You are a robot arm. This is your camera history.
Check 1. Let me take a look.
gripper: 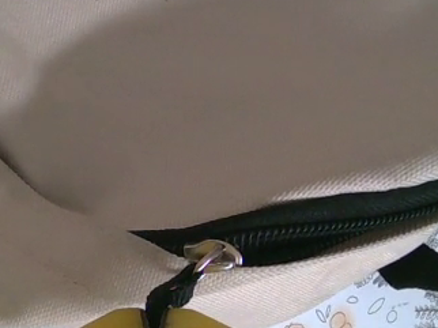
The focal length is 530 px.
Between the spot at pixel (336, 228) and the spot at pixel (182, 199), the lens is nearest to the spot at pixel (336, 228).
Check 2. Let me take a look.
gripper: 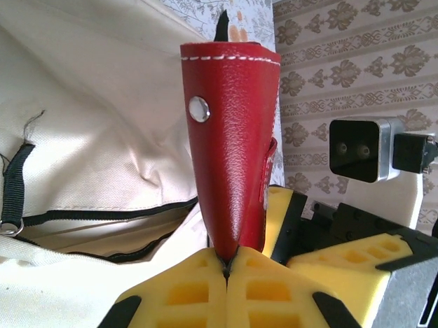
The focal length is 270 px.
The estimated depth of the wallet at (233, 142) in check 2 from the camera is 7.1 centimeters.
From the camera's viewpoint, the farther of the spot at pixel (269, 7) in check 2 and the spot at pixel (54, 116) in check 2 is the spot at pixel (269, 7) in check 2.
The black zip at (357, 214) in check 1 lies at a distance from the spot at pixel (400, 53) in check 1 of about 11.6 centimeters.
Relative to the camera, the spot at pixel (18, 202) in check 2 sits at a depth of 16.0 centimeters.
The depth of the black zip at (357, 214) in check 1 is 11.9 centimeters.
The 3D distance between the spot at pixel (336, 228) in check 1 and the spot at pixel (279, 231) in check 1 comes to 1.4 centimeters.
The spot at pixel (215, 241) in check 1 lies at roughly 10.9 centimeters from the camera.
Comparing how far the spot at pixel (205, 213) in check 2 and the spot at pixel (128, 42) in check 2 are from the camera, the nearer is the spot at pixel (205, 213) in check 2.
